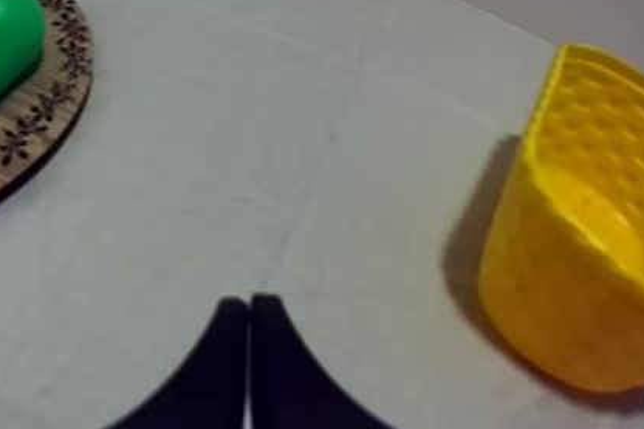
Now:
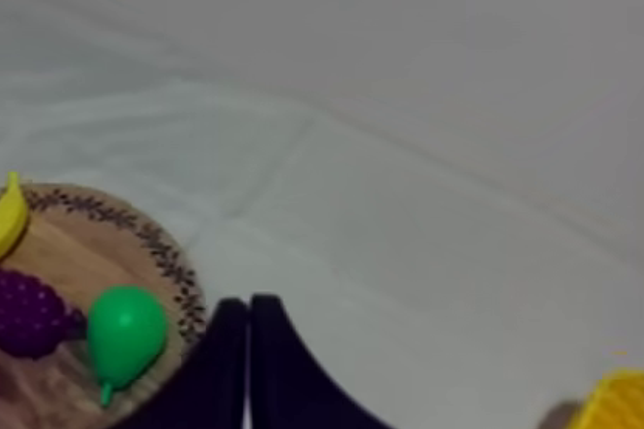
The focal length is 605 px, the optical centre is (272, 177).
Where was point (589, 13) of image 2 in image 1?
out of view
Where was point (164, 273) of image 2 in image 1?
[42, 4]
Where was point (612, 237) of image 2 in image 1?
[518, 9]
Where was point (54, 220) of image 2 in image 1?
out of view
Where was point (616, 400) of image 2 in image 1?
[571, 98]
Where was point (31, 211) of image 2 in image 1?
out of view
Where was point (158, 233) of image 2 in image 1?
out of view
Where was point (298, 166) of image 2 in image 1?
out of view
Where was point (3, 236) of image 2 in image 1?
out of view
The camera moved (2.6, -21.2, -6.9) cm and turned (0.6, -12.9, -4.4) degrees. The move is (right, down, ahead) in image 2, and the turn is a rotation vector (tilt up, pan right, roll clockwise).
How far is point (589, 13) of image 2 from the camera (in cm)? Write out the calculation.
Same point in image 1: out of view, so can't triangulate
Estimated depth ≈ 46.8 cm
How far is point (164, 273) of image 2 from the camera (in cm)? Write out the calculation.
Same point in image 1: (42, 4)
Lens distortion: too large to triangulate
Estimated depth ≈ 50.1 cm
